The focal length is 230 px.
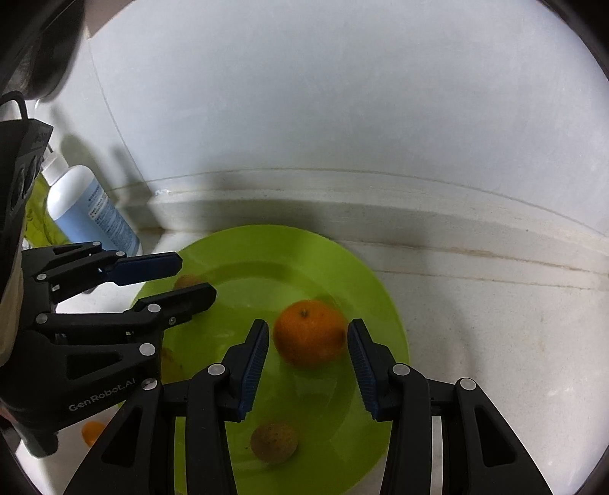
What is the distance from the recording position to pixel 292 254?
7.16 inches

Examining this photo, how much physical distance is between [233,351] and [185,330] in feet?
0.33

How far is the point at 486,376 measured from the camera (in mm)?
122

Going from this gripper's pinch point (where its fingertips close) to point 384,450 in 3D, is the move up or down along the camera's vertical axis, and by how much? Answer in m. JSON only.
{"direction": "down", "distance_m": 0.067}

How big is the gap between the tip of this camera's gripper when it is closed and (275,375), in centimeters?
4.6

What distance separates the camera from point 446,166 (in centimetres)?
14.2

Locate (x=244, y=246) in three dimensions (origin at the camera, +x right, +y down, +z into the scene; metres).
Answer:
(-0.052, -0.013, 0.190)

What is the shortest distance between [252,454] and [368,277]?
0.473 feet

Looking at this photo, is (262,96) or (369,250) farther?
(369,250)

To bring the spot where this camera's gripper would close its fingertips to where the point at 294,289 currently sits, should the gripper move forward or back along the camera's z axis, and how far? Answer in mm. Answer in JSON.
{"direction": "forward", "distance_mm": 46}

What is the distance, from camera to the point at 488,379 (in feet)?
0.40

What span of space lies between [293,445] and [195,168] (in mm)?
222

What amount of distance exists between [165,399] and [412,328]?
0.520 ft

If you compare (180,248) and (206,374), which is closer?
(206,374)

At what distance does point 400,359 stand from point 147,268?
0.17 m

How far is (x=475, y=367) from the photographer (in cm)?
12.9

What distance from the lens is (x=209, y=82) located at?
0.379 feet

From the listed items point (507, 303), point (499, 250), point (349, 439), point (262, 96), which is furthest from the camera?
point (499, 250)

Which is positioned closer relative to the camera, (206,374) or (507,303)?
(206,374)

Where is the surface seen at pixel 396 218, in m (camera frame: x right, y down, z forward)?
(0.071, -0.034, 0.177)

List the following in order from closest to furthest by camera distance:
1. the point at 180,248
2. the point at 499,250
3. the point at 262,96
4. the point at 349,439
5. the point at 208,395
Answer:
the point at 208,395
the point at 349,439
the point at 262,96
the point at 499,250
the point at 180,248

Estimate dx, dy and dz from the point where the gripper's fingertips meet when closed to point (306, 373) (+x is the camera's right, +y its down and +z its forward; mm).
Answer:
(-1, 36, 10)

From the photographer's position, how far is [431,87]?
0.10m

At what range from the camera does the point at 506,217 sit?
14.9 cm

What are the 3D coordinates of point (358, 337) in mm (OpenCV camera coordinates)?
(23, 34, 98)

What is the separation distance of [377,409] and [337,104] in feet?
0.53

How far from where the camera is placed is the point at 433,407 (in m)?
0.06
